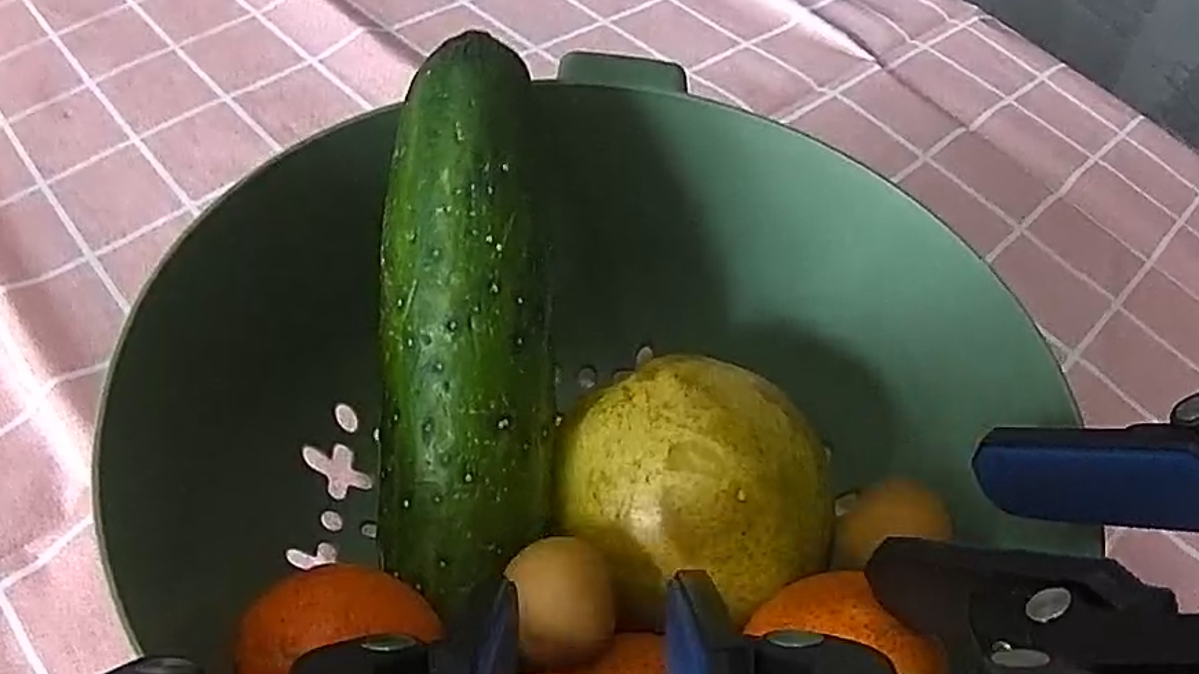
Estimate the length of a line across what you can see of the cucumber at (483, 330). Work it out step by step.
True size ≈ 3.6 cm
Opposite edges: (379, 330), (550, 330)
Size in pixels = 550 - 379 = 171 px
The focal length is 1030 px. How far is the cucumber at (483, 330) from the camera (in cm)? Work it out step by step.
Distance from the camera = focal length · true size / size in pixels = 1030 · 3.6 / 171 = 21.7 cm
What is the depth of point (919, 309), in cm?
24.0
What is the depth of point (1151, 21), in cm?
144.9
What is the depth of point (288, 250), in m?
0.23
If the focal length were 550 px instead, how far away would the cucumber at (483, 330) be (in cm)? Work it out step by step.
Distance from the camera = focal length · true size / size in pixels = 550 · 3.6 / 171 = 11.6 cm
